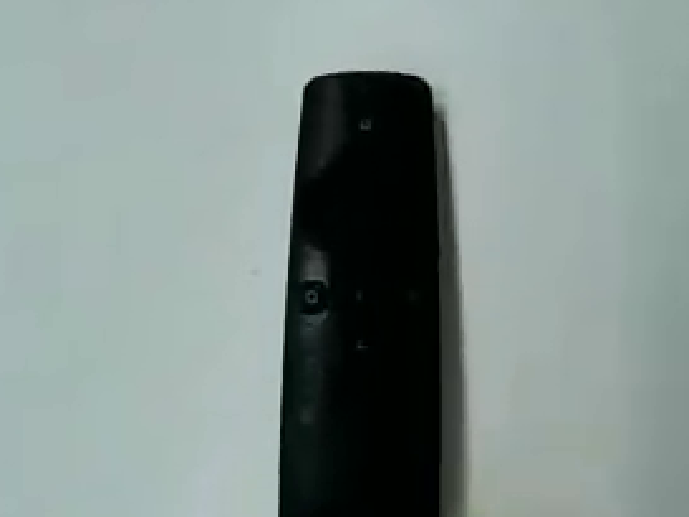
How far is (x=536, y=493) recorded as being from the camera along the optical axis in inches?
4.67

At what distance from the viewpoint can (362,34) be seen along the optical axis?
0.171 metres

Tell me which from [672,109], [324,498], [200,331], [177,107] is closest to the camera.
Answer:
[324,498]

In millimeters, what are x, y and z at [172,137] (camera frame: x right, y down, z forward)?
(-63, -44, 186)

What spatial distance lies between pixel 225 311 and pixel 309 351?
0.051 m

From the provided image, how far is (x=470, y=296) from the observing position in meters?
0.137

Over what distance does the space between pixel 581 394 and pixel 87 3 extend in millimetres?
285

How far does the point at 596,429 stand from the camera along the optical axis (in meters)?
0.118

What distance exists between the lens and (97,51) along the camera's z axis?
22.0 cm

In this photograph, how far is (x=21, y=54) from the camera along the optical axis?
24.9cm

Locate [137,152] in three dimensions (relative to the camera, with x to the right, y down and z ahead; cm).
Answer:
(-7.9, -4.0, 19.1)

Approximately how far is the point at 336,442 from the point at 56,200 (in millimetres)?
163

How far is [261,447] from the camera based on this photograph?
14.5 cm

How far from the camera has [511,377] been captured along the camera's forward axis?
5.06 inches

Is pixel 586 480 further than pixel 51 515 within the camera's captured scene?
No

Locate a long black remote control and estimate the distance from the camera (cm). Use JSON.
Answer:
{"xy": [362, 349], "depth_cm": 11.7}

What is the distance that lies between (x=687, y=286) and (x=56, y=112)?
0.844ft

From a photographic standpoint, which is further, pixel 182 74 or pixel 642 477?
pixel 182 74
